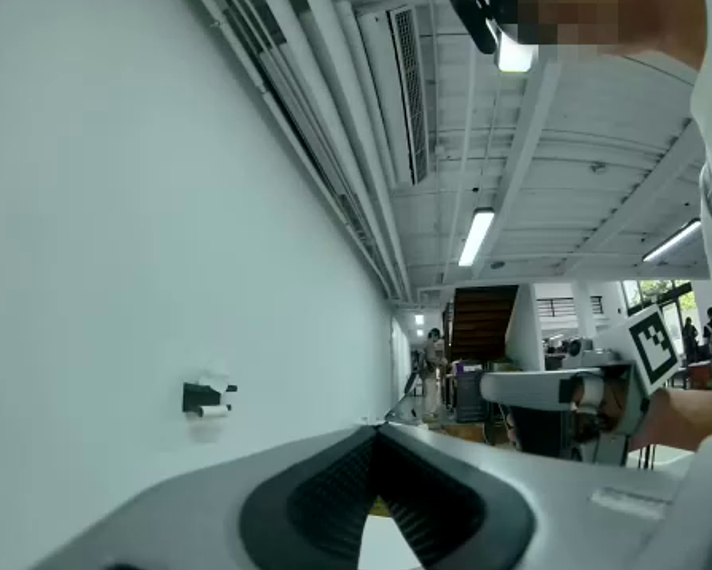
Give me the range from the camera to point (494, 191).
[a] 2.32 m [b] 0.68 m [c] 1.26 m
[a] 2.32 m
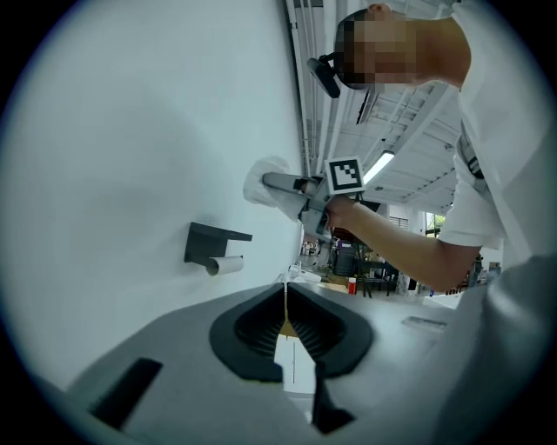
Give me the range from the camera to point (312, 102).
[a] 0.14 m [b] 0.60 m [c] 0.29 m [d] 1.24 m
[d] 1.24 m
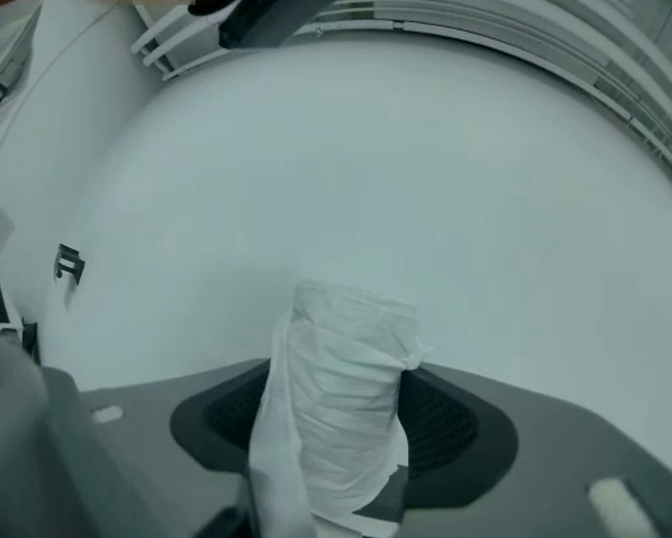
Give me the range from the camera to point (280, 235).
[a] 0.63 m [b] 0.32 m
[b] 0.32 m
